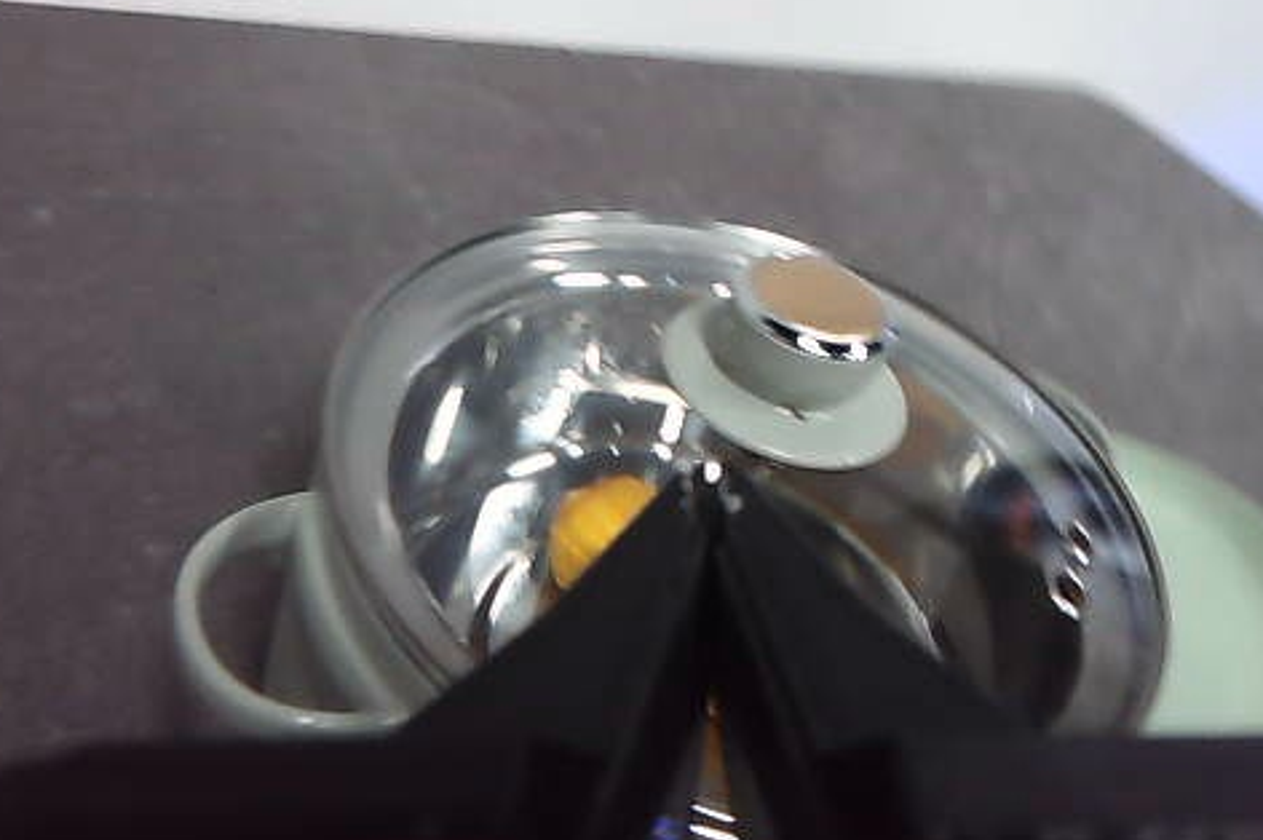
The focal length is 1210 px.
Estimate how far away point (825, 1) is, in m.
0.97
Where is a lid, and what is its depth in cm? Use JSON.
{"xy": [565, 351], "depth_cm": 40.7}
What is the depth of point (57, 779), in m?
0.06
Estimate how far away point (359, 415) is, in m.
0.32
